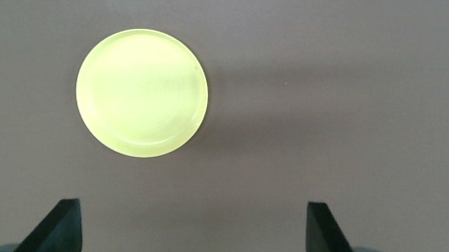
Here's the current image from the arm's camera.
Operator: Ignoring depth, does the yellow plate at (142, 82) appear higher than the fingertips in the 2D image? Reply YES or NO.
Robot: YES.
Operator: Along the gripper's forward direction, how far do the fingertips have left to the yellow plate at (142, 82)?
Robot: The forward distance from the fingertips along the approach axis to the yellow plate at (142, 82) is 39.0 cm.
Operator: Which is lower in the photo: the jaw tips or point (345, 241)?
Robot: In the photo, point (345, 241) appears lower than the jaw tips.
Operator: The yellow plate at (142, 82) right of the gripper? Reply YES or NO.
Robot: NO.
